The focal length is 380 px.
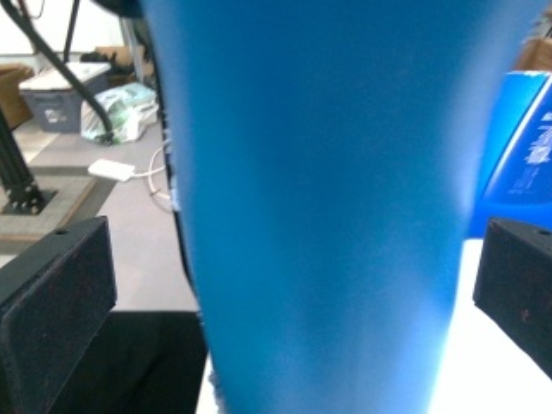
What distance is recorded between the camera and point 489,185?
34.2 cm

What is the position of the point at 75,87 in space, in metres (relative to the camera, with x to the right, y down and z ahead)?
(-1.017, -0.606, 1.837)

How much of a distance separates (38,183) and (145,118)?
2.244 feet

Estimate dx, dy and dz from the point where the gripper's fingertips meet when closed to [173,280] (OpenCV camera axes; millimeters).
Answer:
(-345, 237, 1115)

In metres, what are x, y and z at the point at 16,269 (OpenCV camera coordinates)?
(-0.047, 0.011, 0.065)

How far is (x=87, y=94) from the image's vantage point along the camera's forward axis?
1864 mm

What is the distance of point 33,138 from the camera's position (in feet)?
6.79

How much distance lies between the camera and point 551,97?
0.952 ft

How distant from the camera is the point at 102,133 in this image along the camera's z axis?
200.4 cm

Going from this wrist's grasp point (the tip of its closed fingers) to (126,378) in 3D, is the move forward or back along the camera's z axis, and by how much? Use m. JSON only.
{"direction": "forward", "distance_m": 0.254}

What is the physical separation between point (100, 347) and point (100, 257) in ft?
1.20

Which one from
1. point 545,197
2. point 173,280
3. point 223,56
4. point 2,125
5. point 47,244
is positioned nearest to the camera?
point 223,56

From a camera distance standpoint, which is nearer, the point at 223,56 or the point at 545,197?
the point at 223,56

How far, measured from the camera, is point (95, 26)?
2875 mm

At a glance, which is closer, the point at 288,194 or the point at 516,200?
the point at 288,194

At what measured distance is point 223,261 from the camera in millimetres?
72

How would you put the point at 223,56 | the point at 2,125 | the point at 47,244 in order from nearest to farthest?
the point at 223,56 < the point at 47,244 < the point at 2,125

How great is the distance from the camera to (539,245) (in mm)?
78

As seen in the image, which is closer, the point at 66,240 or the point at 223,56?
the point at 223,56

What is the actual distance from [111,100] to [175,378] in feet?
6.46

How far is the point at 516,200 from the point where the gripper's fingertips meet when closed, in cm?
32.1

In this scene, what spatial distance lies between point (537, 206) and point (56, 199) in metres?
1.72

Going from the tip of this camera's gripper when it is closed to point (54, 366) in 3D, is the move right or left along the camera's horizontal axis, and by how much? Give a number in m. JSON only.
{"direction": "left", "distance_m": 0.044}

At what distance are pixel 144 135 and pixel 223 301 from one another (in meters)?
2.20

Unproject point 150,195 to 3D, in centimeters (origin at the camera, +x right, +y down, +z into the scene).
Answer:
(-55.1, -4.9, 162.2)

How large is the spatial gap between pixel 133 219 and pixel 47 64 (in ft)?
6.48

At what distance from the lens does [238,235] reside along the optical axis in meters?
0.07
